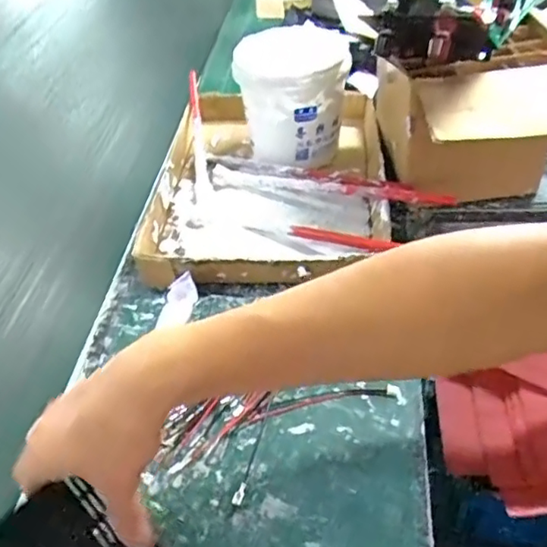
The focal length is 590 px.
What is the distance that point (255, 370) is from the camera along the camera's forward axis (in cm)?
32.0

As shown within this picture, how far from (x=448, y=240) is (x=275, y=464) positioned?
0.207 metres

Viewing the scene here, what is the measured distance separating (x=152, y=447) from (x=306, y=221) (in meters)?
0.342

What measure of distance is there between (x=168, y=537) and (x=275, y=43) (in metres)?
0.551

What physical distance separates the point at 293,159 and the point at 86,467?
44.9 centimetres

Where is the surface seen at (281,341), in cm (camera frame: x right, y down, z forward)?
(0.4, 3.6, 31.4)

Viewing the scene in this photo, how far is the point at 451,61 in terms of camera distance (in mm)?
510

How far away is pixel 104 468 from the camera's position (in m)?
0.330

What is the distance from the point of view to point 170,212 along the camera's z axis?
65.2 cm

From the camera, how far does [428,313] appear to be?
324 millimetres

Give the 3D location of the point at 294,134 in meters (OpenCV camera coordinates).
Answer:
(0.024, -0.154, 0.657)

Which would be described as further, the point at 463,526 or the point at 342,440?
the point at 463,526

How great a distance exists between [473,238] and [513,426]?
0.710 m

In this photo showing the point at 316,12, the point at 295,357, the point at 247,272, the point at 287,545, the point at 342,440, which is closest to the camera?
the point at 295,357

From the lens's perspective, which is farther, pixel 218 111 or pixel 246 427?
pixel 218 111

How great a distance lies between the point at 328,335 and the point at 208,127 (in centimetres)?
51.2

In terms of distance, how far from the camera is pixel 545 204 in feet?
1.961

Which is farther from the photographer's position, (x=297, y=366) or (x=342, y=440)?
(x=342, y=440)

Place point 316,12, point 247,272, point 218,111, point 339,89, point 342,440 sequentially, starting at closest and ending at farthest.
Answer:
point 342,440, point 247,272, point 339,89, point 218,111, point 316,12

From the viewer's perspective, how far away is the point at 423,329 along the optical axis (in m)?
0.328

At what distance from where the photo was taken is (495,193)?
1.942 ft

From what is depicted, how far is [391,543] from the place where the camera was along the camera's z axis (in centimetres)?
37.7

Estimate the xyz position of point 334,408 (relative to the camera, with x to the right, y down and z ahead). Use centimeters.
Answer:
(4.7, 10.3, 44.8)
